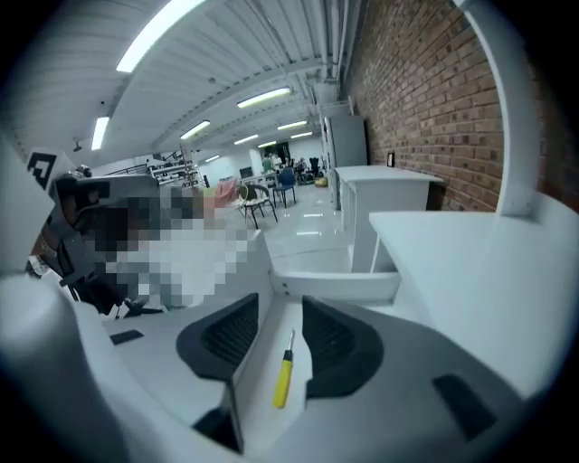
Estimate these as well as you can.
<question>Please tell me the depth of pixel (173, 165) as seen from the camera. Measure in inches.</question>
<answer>143.6 in</answer>
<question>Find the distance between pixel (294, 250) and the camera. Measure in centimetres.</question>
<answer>150.2 cm</answer>
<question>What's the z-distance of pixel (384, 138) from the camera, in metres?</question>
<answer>1.171 m</answer>
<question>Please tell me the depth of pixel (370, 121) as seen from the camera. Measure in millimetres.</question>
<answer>1425 mm</answer>
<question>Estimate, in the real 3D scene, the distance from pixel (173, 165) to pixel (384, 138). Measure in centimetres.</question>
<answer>552.6 cm</answer>
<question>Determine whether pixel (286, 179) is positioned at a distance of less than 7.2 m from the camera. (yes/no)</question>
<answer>yes</answer>
